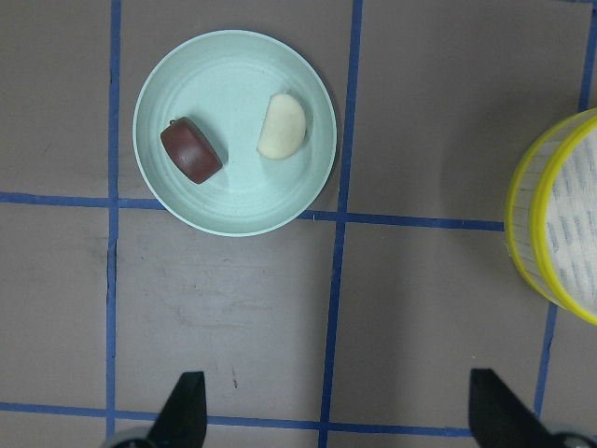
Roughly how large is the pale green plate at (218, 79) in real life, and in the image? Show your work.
Actual size ≈ 19.9 cm
Opposite edges: (162, 60), (307, 205)
Apparent size = sqrt((307 - 162)^2 + (205 - 60)^2) = 205 px
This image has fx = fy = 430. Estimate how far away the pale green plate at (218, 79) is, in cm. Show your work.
Depth = focal length * actual size / apparent size = 430 * 19.9 / 205 = 41.7 cm
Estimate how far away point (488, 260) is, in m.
0.470
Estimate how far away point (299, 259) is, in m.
0.469
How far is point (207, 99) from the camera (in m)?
0.444
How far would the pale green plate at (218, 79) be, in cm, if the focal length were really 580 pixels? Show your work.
Depth = focal length * actual size / apparent size = 580 * 19.9 / 205 = 56.3 cm
